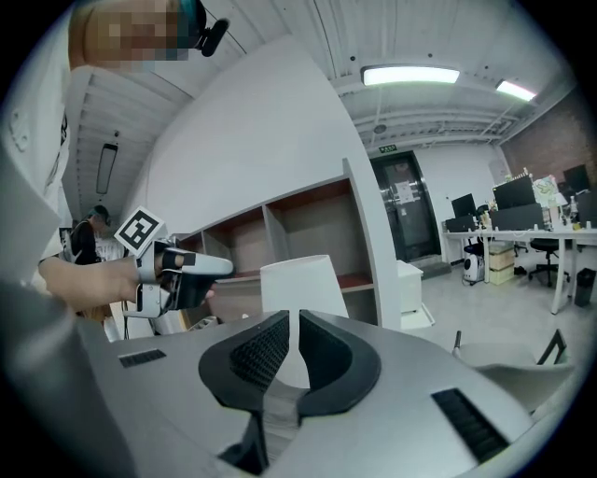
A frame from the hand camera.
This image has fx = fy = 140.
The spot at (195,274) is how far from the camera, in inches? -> 6.6
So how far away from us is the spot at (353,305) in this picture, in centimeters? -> 44.8
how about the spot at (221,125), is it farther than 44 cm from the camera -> yes
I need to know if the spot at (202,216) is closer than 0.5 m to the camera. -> no
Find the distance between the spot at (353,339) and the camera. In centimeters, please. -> 6.1
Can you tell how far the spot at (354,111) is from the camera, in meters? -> 1.607
